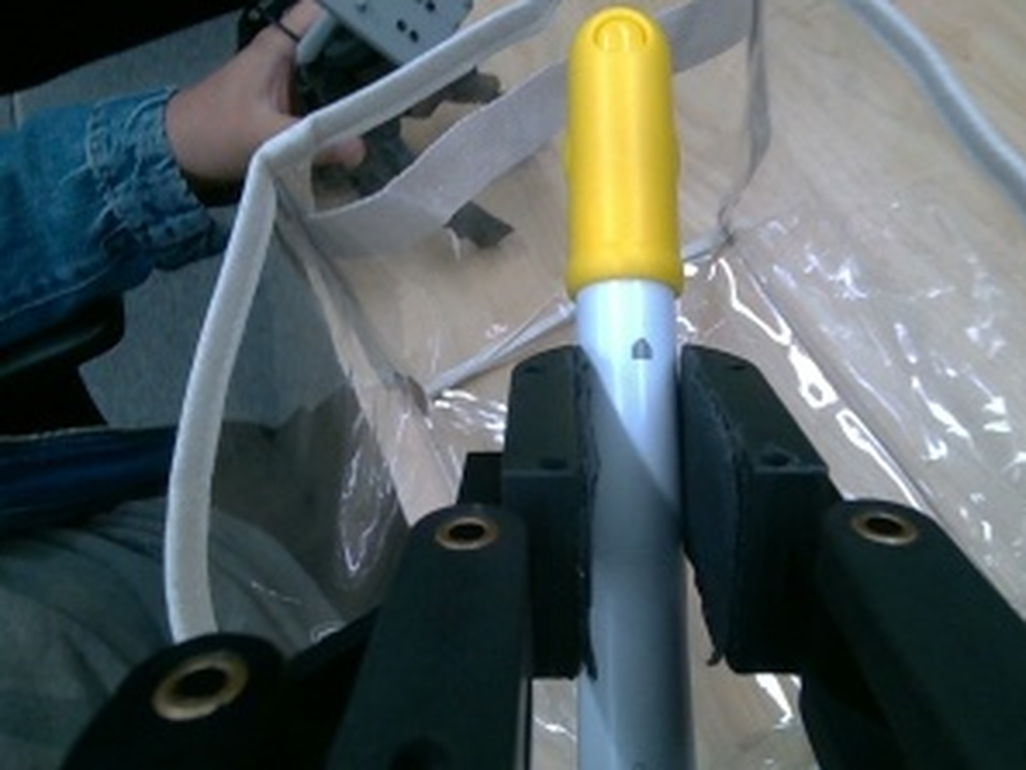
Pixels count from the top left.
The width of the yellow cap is two centimetres.
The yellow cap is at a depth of thirteen centimetres.
